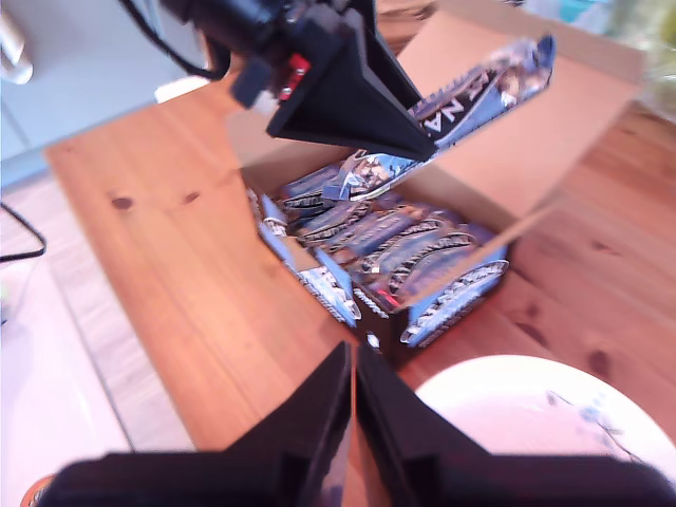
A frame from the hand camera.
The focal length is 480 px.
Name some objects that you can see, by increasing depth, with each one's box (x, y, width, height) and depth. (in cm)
- white plate: [416, 356, 260, 133], 36.4 cm
- open cardboard box: [227, 0, 415, 364], 40.6 cm

